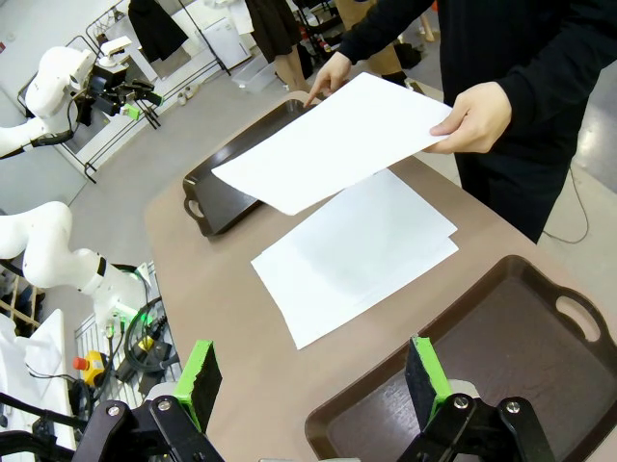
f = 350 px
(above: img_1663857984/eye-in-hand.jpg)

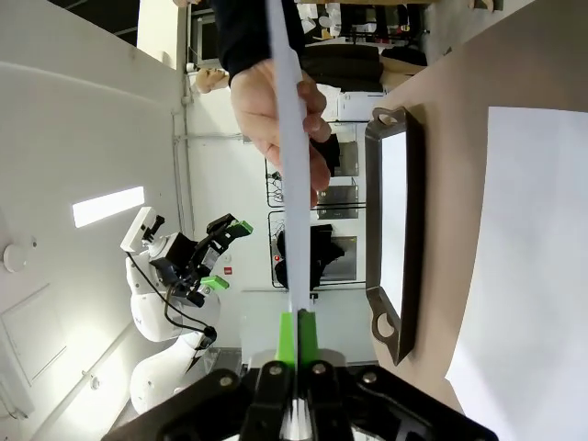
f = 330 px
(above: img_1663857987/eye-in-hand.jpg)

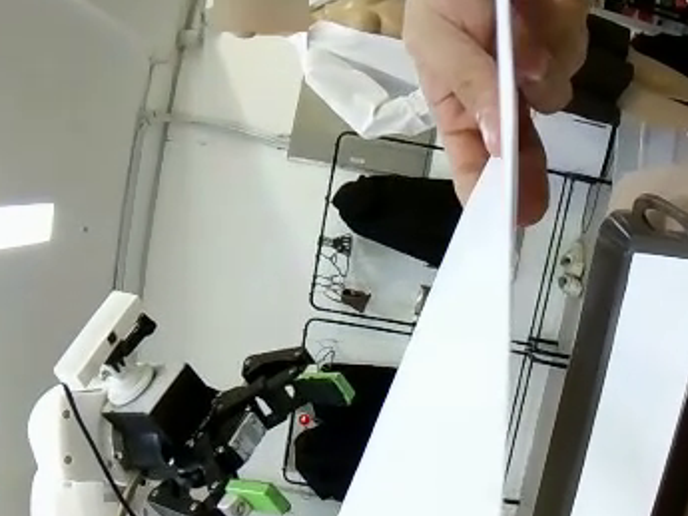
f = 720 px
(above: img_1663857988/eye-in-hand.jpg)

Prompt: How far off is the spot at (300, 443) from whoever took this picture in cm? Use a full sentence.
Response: Judging by eye, the spot at (300, 443) is 460.3 cm from the camera.

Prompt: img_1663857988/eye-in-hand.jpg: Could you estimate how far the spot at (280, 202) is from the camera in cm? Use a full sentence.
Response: The range from the camera to the spot at (280, 202) is 453.1 cm.

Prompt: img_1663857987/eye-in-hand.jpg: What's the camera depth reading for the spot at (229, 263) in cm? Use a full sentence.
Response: The distance between the lens and the spot at (229, 263) is 483.6 cm.

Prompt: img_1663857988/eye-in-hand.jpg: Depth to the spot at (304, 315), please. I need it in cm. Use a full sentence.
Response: Judging by eye, the spot at (304, 315) is 450.8 cm from the camera.

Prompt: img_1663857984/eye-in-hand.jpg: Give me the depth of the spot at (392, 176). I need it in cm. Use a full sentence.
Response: Seen from the camera, the spot at (392, 176) lies at a depth of 64.9 cm.

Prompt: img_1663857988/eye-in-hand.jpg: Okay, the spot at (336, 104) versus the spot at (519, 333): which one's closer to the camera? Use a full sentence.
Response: Between the spot at (336, 104) and the spot at (519, 333), the one that comes first in depth is the spot at (336, 104).

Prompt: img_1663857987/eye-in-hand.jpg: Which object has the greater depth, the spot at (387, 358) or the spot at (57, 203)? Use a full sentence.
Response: Of the spot at (387, 358) and the spot at (57, 203), the one sitting further away is the spot at (57, 203).

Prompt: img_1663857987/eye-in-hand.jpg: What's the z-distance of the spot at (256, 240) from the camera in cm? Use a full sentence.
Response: The camera sees the spot at (256, 240) at a depth of 469.9 cm.

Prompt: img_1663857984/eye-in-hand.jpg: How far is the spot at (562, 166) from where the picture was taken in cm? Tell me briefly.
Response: The depth of the spot at (562, 166) is 59.1 cm.

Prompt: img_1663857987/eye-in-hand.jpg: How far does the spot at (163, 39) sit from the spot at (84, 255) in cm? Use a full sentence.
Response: Between the spot at (84, 255) and the spot at (163, 39), the distance is 314.1 cm.

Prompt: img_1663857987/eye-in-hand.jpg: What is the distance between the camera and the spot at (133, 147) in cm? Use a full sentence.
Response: In camera coordinates, the spot at (133, 147) has a depth of 298.4 cm.

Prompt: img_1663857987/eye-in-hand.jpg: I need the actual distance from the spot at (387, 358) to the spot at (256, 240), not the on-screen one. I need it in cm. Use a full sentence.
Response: A straight line from the spot at (387, 358) to the spot at (256, 240) would be 411.3 cm long.

